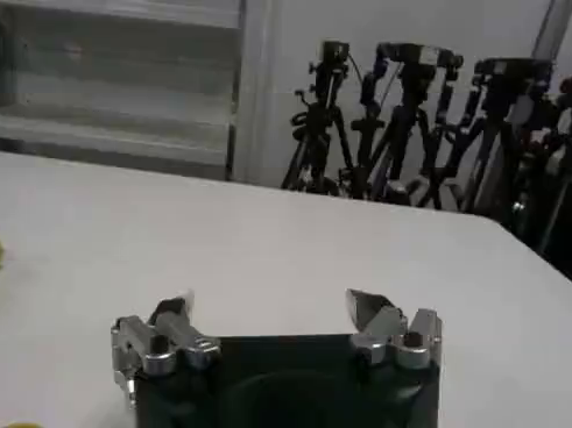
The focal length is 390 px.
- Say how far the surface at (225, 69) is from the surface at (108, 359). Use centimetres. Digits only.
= 125.9
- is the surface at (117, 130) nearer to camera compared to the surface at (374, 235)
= no
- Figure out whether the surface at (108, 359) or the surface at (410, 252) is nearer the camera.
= surface at (108, 359)
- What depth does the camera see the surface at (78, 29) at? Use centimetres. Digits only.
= 132.6
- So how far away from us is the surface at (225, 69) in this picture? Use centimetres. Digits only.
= 135.6
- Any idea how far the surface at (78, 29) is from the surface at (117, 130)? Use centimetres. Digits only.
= 46.9
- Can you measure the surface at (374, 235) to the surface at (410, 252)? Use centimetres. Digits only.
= 5.5
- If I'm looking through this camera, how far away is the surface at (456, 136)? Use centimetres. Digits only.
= 135.2
